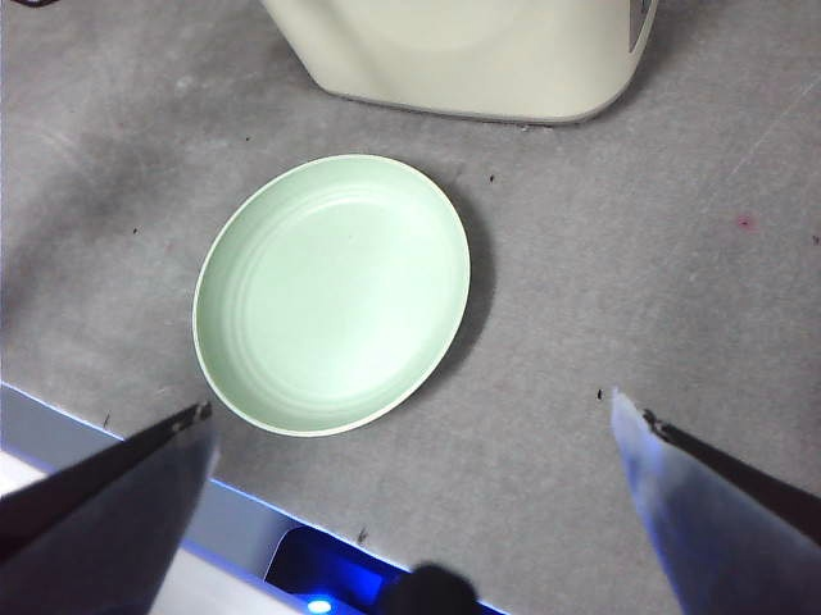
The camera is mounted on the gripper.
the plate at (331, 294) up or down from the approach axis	down
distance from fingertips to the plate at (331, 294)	27.4 centimeters
